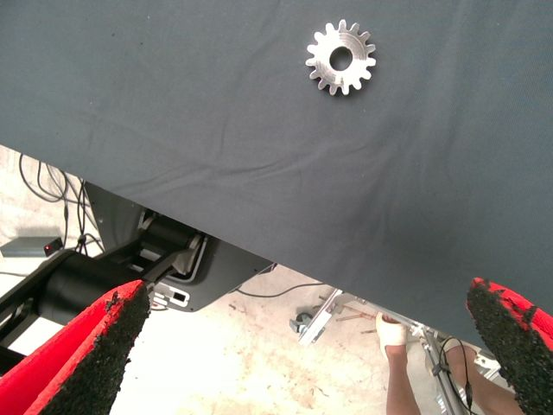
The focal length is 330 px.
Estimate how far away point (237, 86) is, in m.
0.285
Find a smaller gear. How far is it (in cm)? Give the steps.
Location: (339, 38)
Opposite edges: (340, 20), (340, 87)
Apparent size = 87 - 20 = 67 px
Physical size ~ 4.8 cm
Distance = focal length * physical size / apparent size = 330 * 4.8 / 67 = 23.6 cm
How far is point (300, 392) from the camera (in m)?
1.656
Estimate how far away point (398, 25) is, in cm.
25.3
